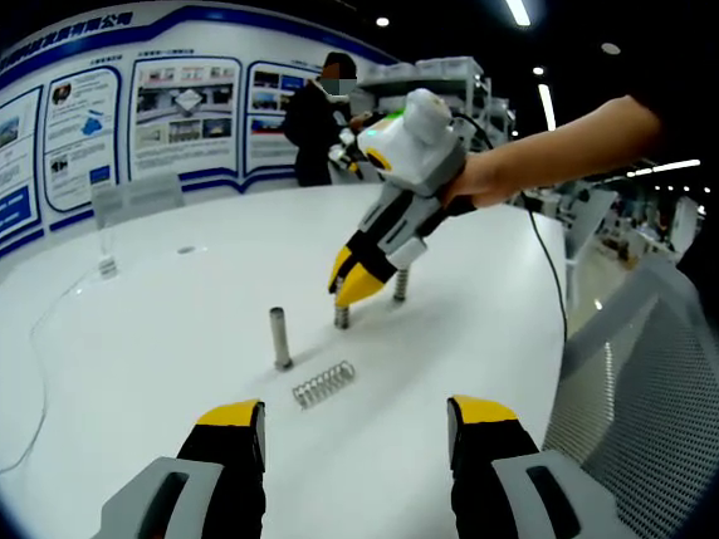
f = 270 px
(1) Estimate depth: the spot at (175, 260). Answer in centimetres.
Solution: 40.3 centimetres
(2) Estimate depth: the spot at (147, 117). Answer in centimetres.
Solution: 125.0 centimetres
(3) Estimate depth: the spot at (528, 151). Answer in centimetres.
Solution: 19.0 centimetres
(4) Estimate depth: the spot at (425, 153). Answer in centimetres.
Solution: 18.8 centimetres
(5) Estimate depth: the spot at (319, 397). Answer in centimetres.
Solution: 19.0 centimetres
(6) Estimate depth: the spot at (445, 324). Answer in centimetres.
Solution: 29.1 centimetres
